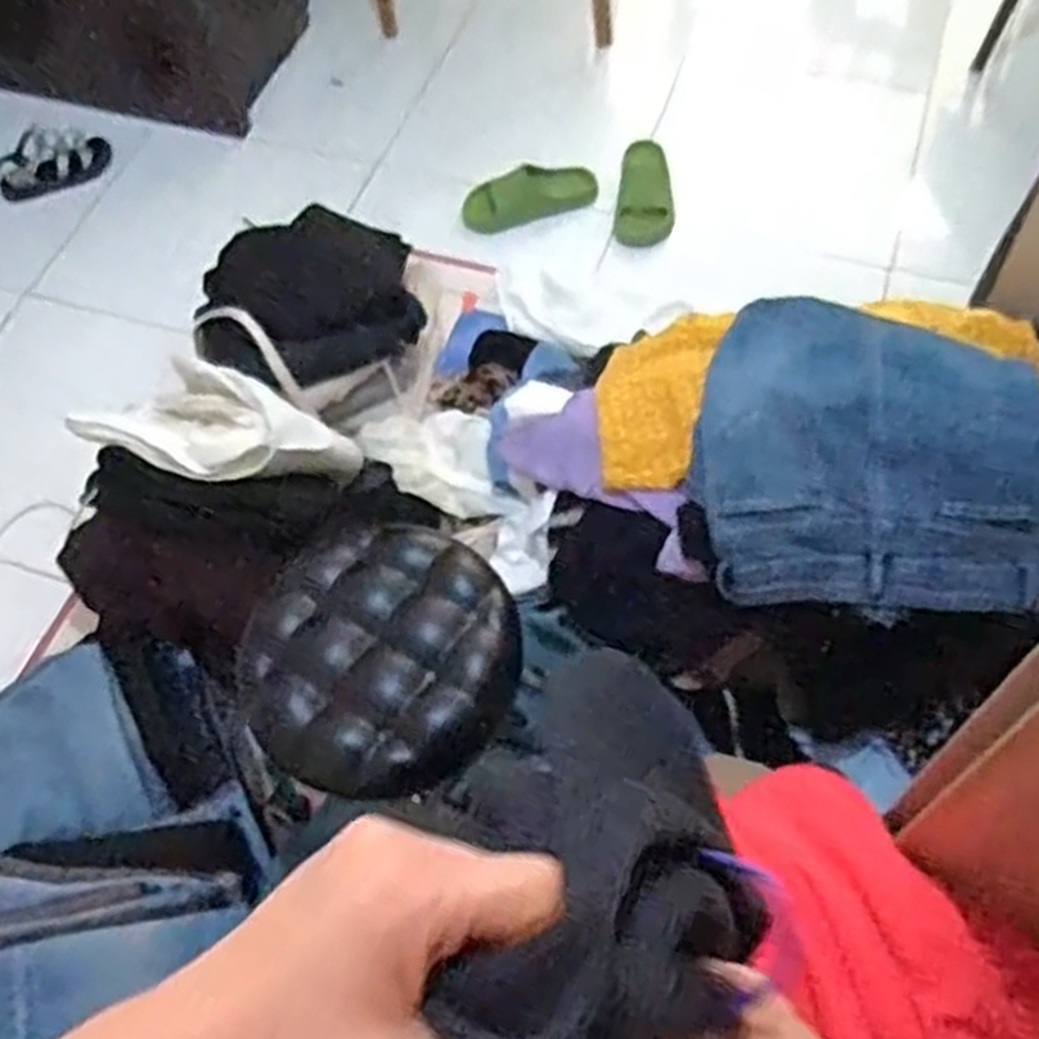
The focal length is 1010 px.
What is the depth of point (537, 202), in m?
1.83
